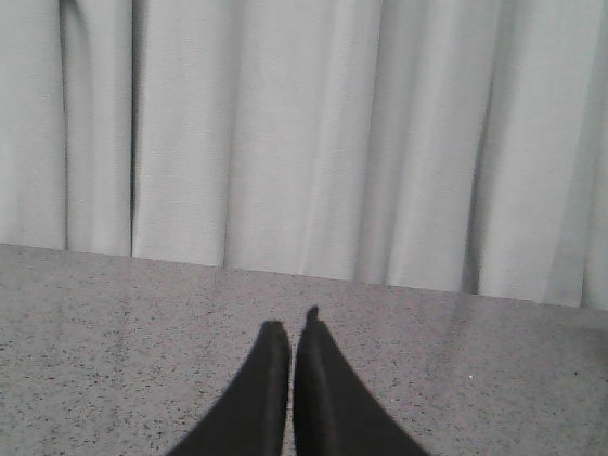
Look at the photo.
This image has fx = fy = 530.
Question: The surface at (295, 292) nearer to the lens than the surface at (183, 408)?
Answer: nope

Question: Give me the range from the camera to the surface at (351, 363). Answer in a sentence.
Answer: The estimated depth of the surface at (351, 363) from the camera is 45.9 centimeters.

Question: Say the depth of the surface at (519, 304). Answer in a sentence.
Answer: The z-distance from the camera to the surface at (519, 304) is 65.2 centimeters.

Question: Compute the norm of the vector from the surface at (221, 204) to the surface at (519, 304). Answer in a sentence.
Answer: The actual distance between the surface at (221, 204) and the surface at (519, 304) is close to 37.5 centimeters.

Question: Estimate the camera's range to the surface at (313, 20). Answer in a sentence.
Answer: The scene depth at the surface at (313, 20) is 57.8 centimeters.

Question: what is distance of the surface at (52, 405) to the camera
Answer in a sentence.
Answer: The surface at (52, 405) has a depth from the camera of 35.5 centimeters.

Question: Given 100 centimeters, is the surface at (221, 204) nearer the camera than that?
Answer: yep

